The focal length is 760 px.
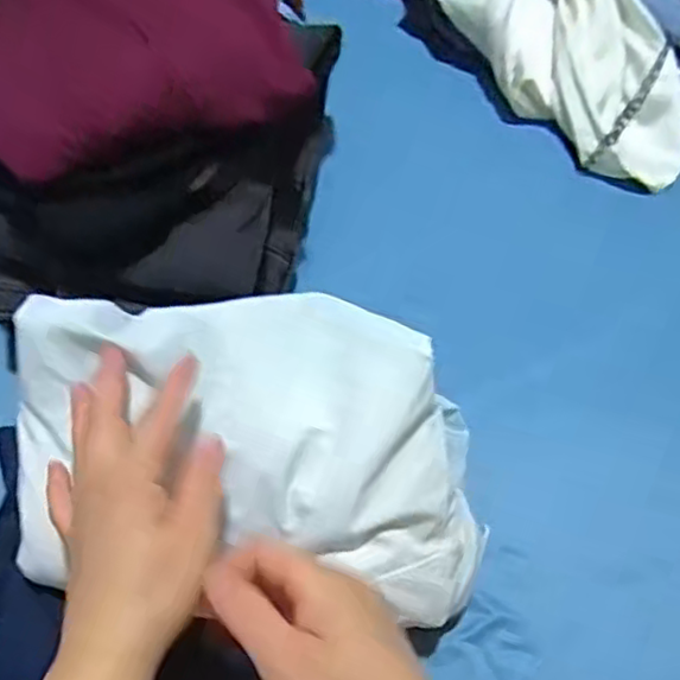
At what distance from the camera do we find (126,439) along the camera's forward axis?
0.349m

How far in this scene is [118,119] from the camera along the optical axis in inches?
19.68

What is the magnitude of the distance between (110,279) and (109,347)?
0.131m

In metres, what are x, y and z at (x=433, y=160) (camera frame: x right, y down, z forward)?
(0.073, -0.137, 0.680)

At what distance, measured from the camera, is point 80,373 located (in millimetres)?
409

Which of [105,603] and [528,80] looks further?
[528,80]

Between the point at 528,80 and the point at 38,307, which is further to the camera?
the point at 528,80

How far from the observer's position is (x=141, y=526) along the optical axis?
318 mm

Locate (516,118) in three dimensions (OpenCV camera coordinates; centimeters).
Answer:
(14.3, -17.3, 69.9)

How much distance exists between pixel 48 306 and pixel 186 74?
0.586 feet

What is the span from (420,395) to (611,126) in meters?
0.353

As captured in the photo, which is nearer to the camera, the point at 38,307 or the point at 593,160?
the point at 38,307

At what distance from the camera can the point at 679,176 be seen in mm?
679

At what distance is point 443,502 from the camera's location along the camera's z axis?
441mm

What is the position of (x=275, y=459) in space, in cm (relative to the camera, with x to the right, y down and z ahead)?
(-3.8, 7.0, 41.9)

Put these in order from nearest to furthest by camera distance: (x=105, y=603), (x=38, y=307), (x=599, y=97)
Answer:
(x=105, y=603), (x=38, y=307), (x=599, y=97)

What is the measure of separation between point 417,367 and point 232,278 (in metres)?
0.179

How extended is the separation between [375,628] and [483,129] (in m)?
0.505

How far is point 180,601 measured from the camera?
31.1cm

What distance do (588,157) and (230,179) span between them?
310 millimetres

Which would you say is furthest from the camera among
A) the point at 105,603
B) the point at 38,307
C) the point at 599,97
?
the point at 599,97

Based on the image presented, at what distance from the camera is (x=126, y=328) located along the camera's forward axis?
1.368ft

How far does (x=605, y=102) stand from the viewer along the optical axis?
66.7 cm
